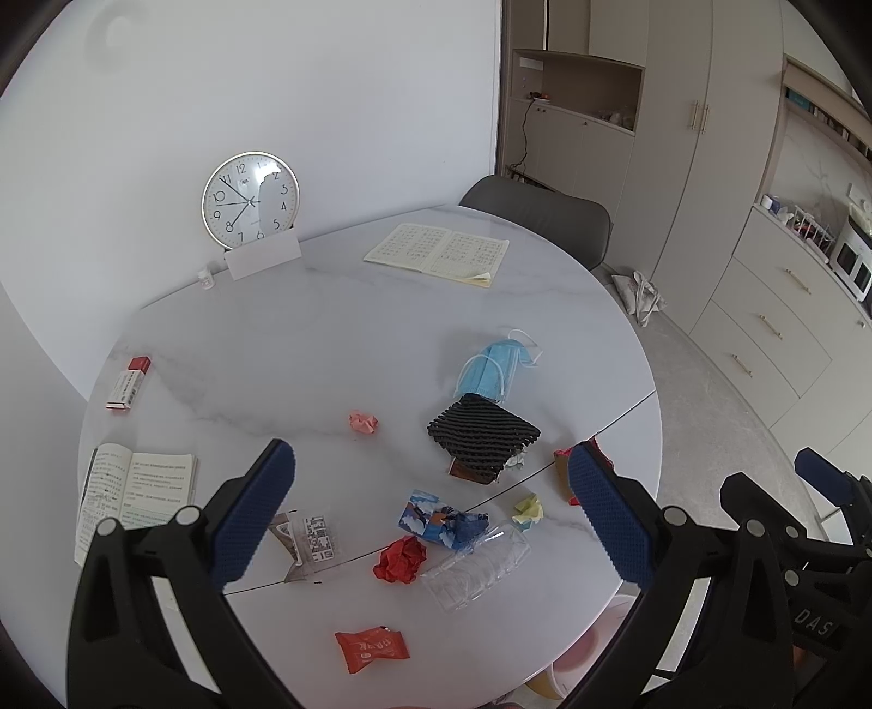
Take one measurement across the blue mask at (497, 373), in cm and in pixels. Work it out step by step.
True span ≈ 6.7 cm
Opposite edges: (476, 354), (510, 384)
Span in pixels = √((510 - 476)² + (384 - 354)²) = 45 px
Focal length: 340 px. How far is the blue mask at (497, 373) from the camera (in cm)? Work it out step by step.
Distance = focal length · true span / span in pixels = 340 · 6.7 / 45 = 50.6 cm
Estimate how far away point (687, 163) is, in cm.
113.9
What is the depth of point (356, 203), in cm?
85.9
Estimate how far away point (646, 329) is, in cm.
166.1
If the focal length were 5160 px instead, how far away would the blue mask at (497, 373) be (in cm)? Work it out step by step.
Distance = focal length · true span / span in pixels = 5160 · 6.7 / 45 = 768.3 cm
